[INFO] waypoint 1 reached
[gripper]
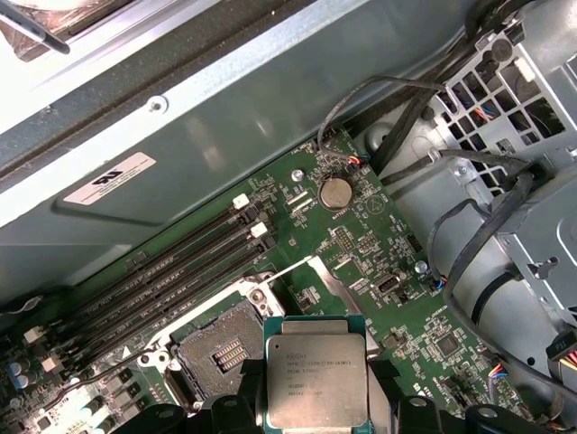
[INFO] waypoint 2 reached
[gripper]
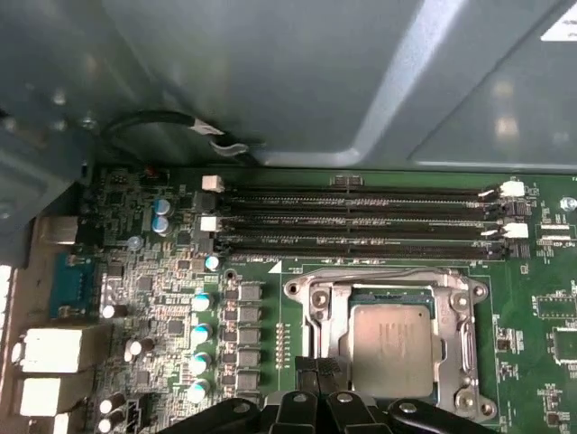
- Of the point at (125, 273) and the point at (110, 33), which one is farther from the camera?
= point at (125, 273)
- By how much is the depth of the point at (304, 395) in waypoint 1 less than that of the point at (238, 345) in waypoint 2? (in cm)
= 2.6
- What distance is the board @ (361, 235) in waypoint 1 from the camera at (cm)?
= 23.4
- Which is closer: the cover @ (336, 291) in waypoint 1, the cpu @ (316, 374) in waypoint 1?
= cpu
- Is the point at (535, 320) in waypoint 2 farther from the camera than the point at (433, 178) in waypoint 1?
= no
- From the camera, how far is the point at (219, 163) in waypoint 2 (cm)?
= 18.9
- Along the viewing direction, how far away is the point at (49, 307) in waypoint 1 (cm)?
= 22.7
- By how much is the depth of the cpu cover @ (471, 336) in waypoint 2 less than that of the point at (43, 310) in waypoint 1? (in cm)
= 5.6
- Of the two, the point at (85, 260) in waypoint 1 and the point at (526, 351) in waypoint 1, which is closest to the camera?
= point at (85, 260) in waypoint 1
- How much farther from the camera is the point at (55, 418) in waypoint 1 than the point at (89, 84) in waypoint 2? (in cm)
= 10.7
